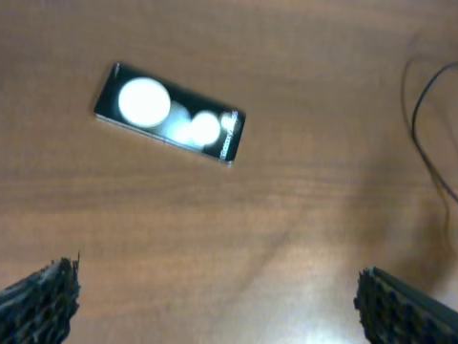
The length of the phone near [145, 104] is about 163 millimeters.
The depth of the phone near [145, 104] is 348 millimeters.
